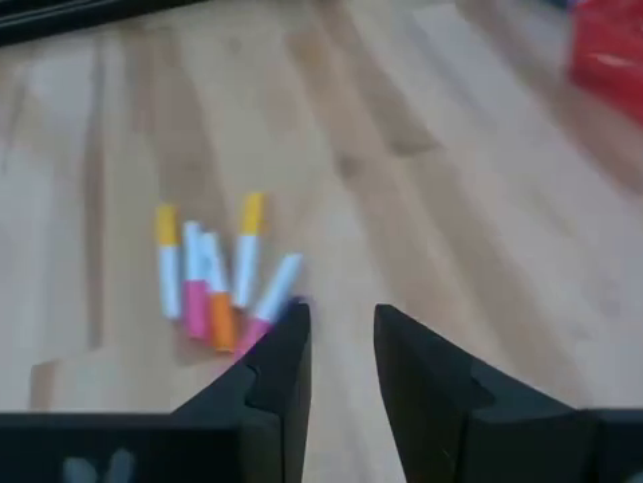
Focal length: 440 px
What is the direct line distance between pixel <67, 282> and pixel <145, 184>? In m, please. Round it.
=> 0.09 m.
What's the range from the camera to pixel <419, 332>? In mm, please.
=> 89 mm.
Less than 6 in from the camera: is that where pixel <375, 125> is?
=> No.
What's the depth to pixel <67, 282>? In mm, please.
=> 285 mm.
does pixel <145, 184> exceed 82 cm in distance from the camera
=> No.
